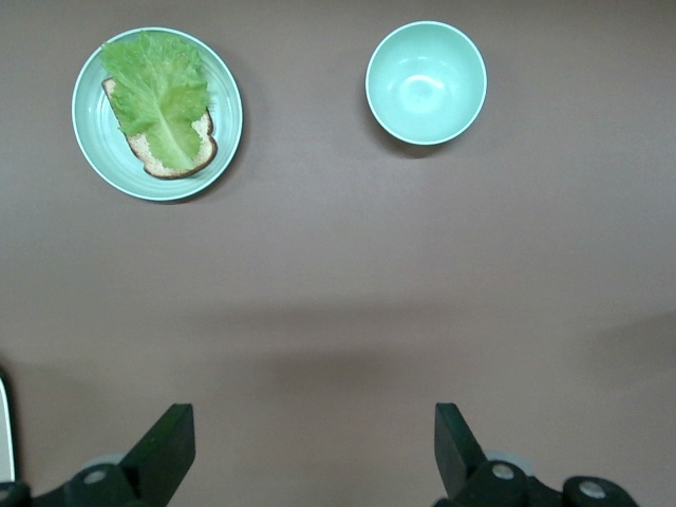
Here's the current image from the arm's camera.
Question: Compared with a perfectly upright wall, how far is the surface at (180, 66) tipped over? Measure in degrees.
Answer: 79

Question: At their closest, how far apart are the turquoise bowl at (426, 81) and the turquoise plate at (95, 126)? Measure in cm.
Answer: 15

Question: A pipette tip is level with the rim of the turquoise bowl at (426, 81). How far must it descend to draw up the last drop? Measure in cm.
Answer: 4

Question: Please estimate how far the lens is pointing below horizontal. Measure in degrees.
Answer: 85

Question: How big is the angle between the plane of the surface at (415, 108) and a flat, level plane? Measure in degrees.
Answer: 2

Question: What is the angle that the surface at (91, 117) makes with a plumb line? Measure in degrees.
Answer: 64

